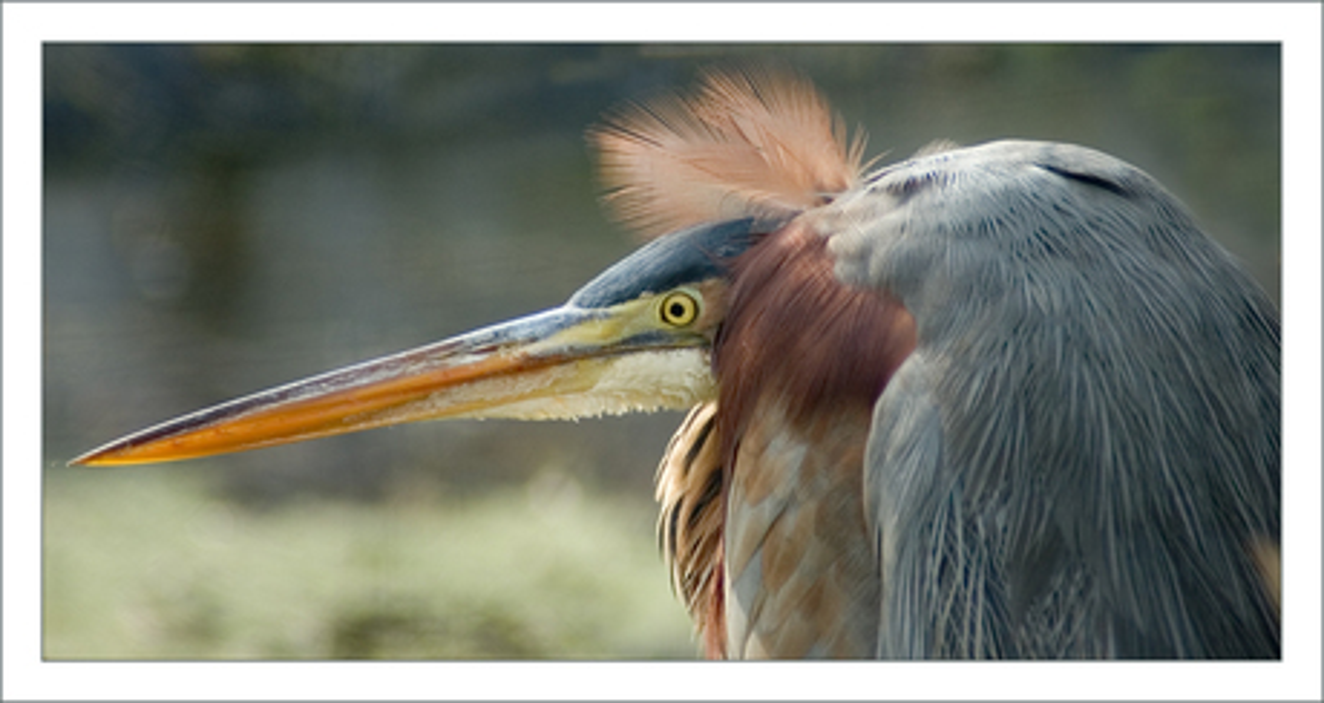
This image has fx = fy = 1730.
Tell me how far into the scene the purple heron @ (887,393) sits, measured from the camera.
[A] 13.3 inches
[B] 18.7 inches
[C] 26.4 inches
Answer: B
